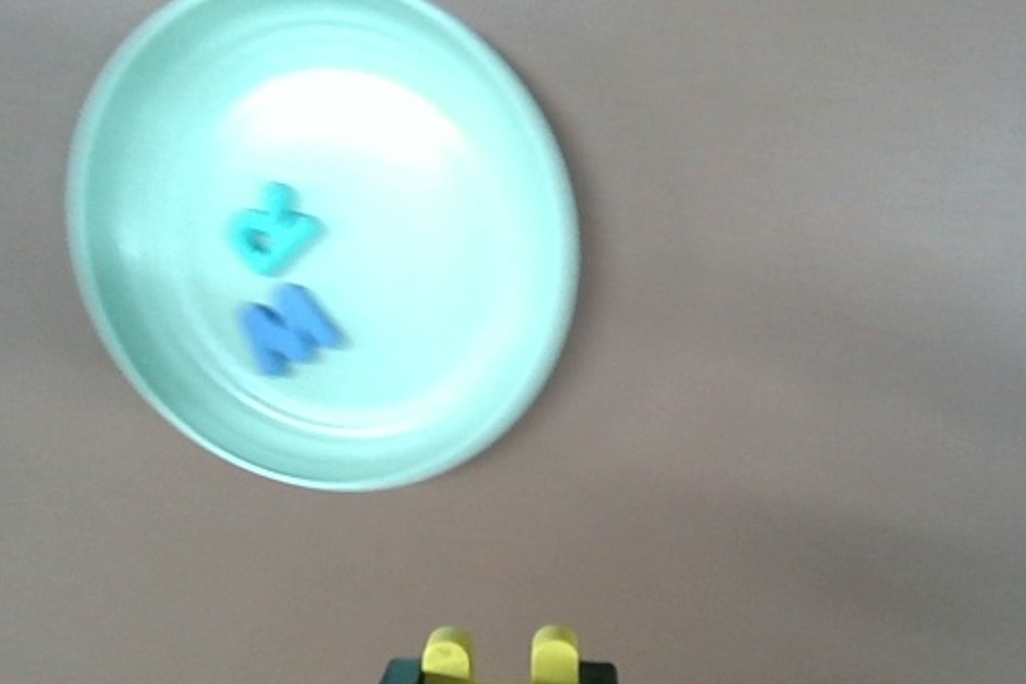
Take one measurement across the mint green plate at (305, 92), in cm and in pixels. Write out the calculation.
True size ≈ 20.0 cm
Edge pixels: (69, 229), (576, 229)
Size in pixels = 576 - 69 = 507 px
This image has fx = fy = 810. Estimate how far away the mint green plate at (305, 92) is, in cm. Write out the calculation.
Distance = focal length * true size / size in pixels = 810 * 20.0 / 507 = 32.0 cm
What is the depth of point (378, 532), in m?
0.382
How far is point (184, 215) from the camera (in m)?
0.332
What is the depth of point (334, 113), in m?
0.316
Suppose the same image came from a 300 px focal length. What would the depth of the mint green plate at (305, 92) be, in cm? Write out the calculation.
Distance = focal length * true size / size in pixels = 300 * 20.0 / 507 = 11.8 cm
